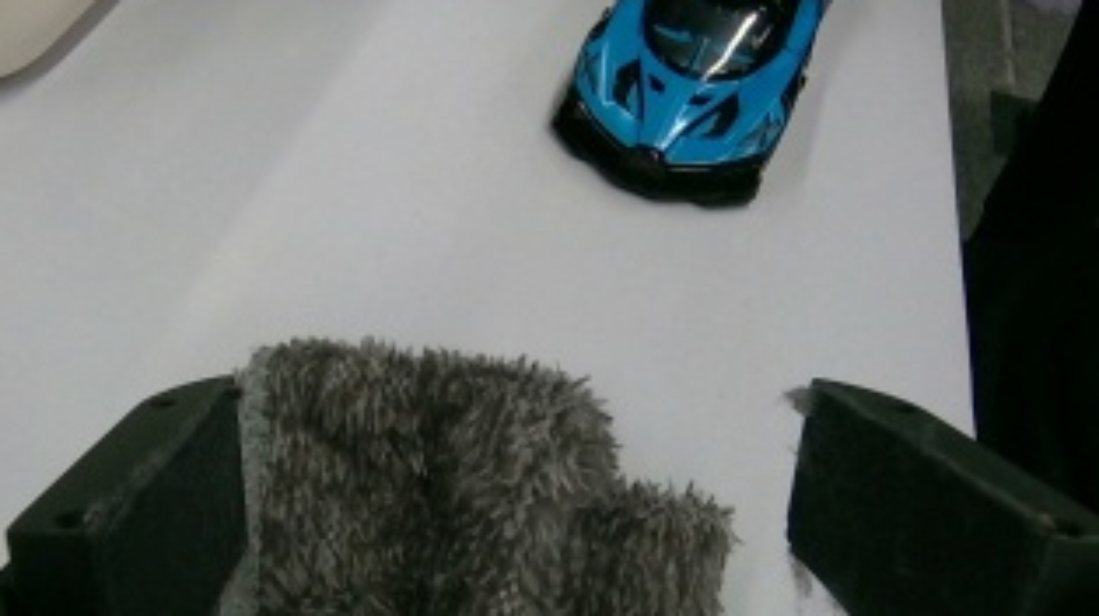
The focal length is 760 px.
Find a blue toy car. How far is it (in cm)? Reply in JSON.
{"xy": [691, 68], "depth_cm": 23.1}
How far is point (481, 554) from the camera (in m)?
0.120
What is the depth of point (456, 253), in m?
0.218
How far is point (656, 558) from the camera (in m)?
0.146
